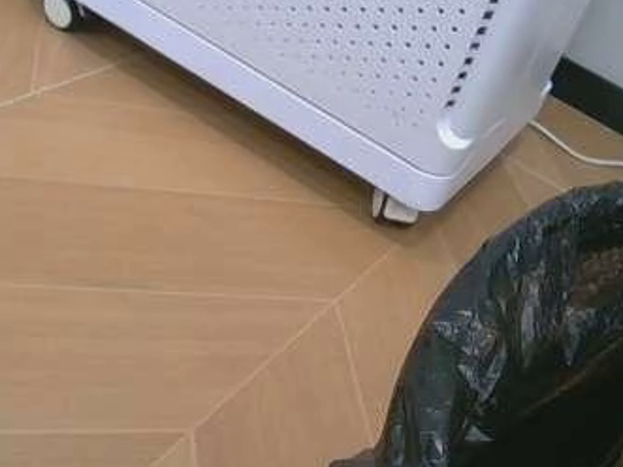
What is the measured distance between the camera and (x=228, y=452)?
53.2cm

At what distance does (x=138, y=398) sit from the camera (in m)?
0.551

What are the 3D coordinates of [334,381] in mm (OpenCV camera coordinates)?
(19, 123, 606)

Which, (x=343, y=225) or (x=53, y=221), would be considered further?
(x=343, y=225)

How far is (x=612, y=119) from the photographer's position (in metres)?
1.067

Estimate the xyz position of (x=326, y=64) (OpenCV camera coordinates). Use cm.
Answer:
(1.5, -15.4, 70.0)

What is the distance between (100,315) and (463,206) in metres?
0.432

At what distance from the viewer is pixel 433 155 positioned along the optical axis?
0.681 meters

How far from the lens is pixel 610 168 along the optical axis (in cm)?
99.3

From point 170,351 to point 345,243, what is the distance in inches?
8.90

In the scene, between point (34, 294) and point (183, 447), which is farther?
point (34, 294)

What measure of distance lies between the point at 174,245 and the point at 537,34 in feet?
1.228

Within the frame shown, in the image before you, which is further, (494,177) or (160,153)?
(494,177)

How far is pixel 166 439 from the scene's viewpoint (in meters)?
0.529

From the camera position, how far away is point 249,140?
2.742 feet

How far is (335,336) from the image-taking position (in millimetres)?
646

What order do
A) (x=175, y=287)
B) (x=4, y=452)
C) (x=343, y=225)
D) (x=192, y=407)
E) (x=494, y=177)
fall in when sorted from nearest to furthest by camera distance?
1. (x=4, y=452)
2. (x=192, y=407)
3. (x=175, y=287)
4. (x=343, y=225)
5. (x=494, y=177)

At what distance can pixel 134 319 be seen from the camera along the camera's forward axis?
1.997 feet

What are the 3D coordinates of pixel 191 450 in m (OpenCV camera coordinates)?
(-0.087, 0.157, 0.527)

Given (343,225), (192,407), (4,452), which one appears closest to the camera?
(4,452)

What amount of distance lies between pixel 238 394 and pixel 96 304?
141mm

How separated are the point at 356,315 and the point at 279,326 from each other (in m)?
0.077

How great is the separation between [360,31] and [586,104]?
549mm
